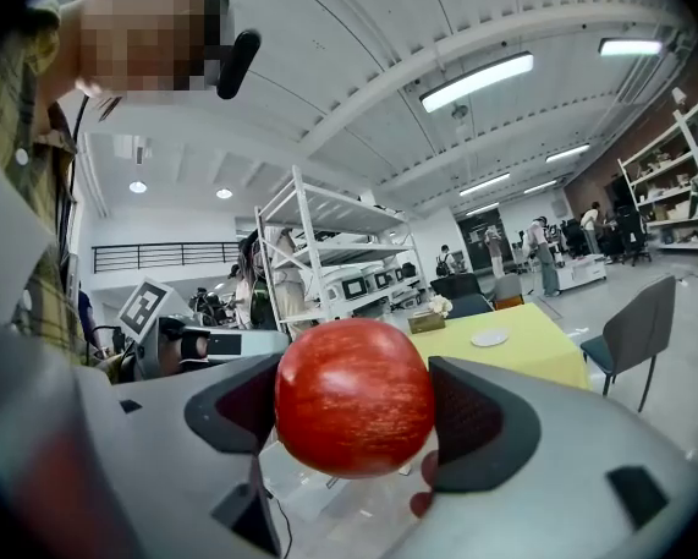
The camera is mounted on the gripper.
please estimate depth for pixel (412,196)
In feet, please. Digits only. 14.2
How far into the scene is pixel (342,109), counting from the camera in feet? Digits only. 4.7
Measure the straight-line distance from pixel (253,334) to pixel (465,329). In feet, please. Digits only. 3.3
